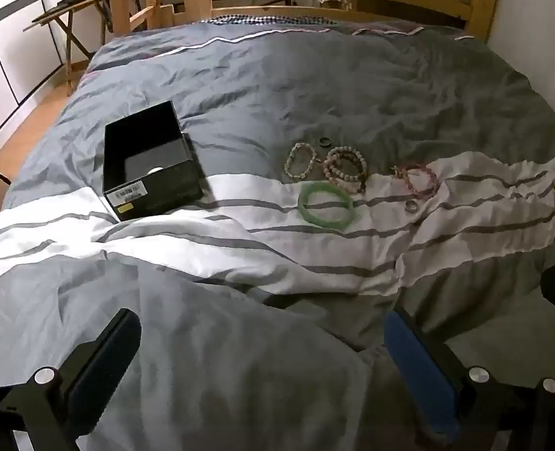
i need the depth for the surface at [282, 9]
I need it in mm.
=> 872 millimetres
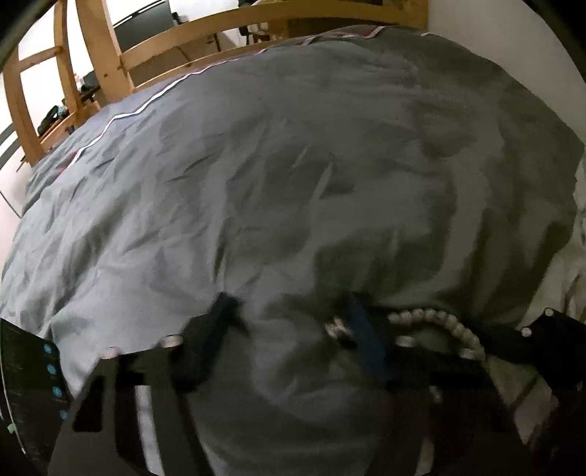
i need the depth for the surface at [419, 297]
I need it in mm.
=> 101 millimetres
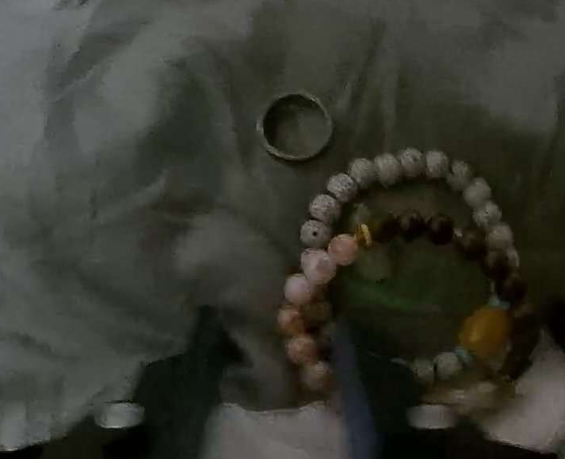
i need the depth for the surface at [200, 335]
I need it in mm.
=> 109 millimetres
